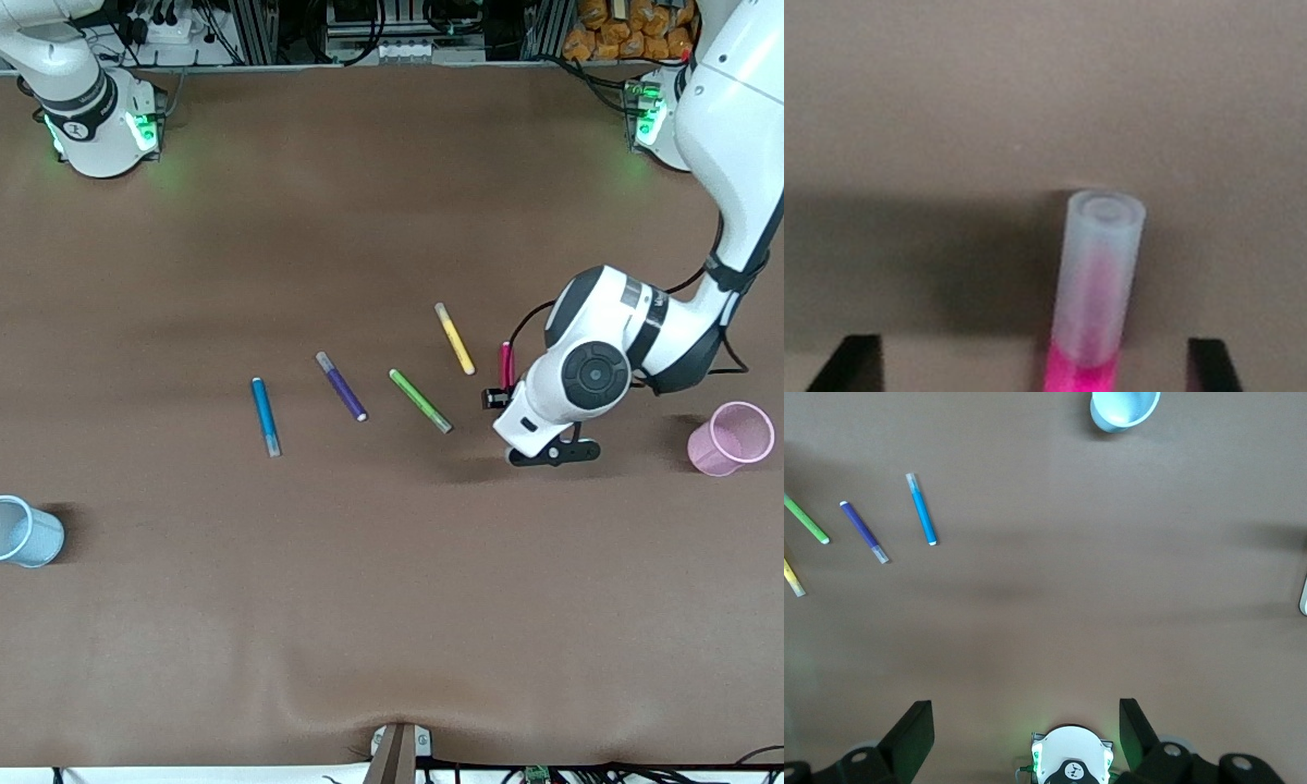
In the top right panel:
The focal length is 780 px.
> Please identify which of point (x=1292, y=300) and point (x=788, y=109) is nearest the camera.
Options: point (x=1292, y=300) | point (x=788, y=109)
point (x=788, y=109)
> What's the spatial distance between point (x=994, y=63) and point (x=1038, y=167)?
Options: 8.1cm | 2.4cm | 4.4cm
2.4cm
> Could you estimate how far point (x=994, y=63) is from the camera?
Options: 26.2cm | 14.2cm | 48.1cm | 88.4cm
14.2cm
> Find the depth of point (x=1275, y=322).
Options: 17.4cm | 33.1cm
17.4cm
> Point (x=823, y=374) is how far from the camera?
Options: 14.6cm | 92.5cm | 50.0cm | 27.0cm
14.6cm
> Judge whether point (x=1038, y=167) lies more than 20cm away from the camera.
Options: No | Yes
No
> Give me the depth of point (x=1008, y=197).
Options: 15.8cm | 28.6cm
15.8cm
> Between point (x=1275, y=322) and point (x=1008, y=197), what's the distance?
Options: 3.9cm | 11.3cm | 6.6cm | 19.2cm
6.6cm
